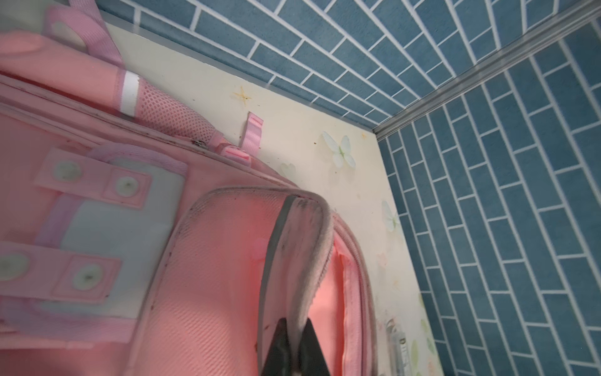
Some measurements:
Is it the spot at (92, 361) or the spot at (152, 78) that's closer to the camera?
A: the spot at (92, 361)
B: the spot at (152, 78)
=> A
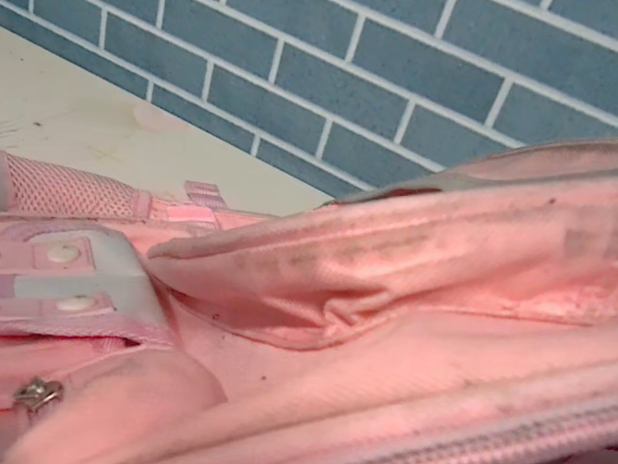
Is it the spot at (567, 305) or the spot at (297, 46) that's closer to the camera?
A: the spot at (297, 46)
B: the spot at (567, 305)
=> B
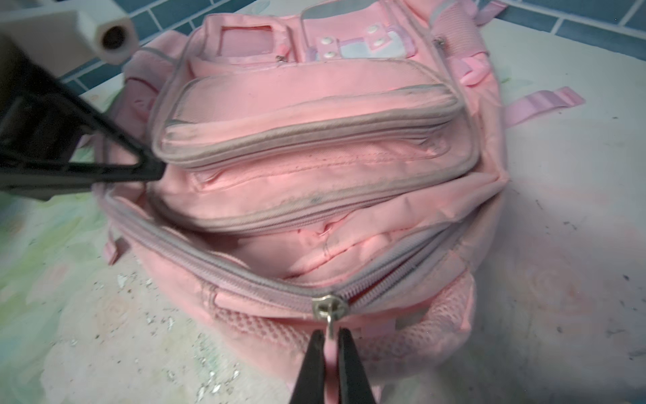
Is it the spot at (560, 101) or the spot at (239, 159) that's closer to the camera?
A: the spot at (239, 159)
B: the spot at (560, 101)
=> A
